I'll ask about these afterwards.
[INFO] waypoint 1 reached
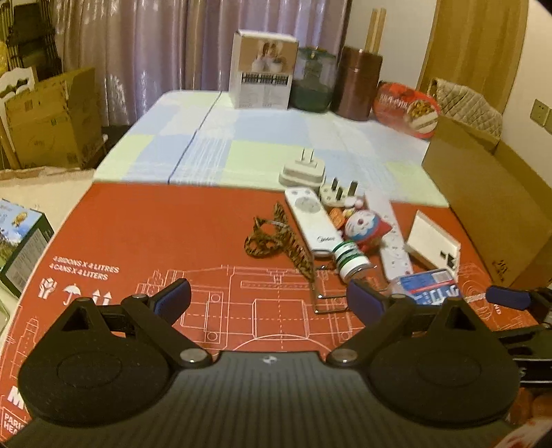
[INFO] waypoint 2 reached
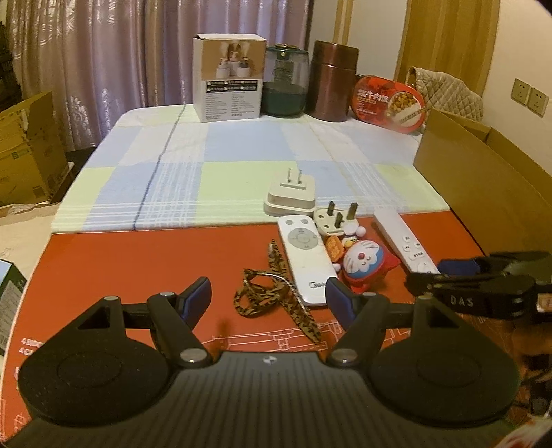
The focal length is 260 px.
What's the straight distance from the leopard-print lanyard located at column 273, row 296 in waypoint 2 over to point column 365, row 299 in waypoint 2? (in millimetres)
121 mm
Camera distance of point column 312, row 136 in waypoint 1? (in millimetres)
497 mm
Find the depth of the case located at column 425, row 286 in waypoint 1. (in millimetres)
213 mm
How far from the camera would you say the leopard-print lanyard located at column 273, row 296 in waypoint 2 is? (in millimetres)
209 mm
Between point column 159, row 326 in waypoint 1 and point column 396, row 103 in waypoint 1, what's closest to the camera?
point column 159, row 326 in waypoint 1
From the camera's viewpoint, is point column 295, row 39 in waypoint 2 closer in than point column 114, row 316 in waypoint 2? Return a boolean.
false
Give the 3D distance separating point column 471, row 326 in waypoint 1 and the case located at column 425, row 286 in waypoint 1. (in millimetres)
173 mm
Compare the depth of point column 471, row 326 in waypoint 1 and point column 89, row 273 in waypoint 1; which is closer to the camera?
point column 471, row 326 in waypoint 1
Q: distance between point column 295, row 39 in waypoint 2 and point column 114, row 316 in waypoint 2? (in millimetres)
1517 mm
